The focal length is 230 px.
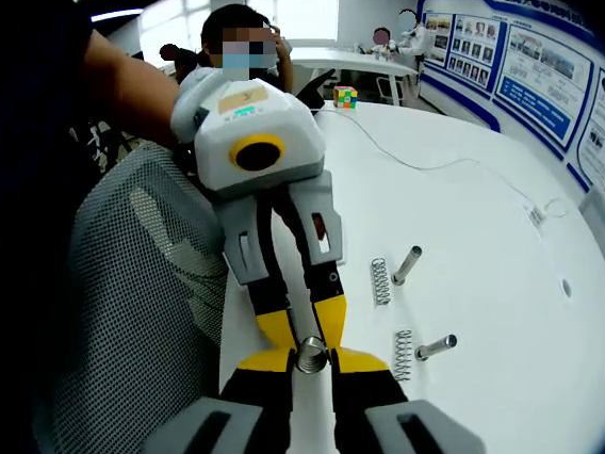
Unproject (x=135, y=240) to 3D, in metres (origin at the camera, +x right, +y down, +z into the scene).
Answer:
(-0.154, 0.009, 0.165)

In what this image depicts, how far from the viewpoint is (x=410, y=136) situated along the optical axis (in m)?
0.472

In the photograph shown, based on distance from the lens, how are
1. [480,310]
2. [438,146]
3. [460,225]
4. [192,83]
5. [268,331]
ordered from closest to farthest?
[192,83]
[268,331]
[480,310]
[460,225]
[438,146]

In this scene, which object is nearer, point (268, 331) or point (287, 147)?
point (287, 147)

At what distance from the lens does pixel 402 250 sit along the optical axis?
10.23 inches

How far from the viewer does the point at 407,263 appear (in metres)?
0.202

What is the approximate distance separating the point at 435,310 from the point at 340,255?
0.519ft

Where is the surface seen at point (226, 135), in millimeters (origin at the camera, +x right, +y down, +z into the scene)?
(-35, -42, 92)

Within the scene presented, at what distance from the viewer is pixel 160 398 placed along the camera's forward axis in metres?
0.127

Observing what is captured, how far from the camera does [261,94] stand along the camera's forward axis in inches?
3.84

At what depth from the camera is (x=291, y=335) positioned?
0.430ft

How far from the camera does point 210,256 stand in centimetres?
25.9

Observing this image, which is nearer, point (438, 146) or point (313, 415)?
point (313, 415)

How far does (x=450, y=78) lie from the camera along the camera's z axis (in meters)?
2.239

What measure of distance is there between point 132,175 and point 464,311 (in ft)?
1.262

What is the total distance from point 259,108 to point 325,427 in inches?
9.36

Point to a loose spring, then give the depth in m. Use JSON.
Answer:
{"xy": [404, 355], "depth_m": 0.177}

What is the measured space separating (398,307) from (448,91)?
3.660 m
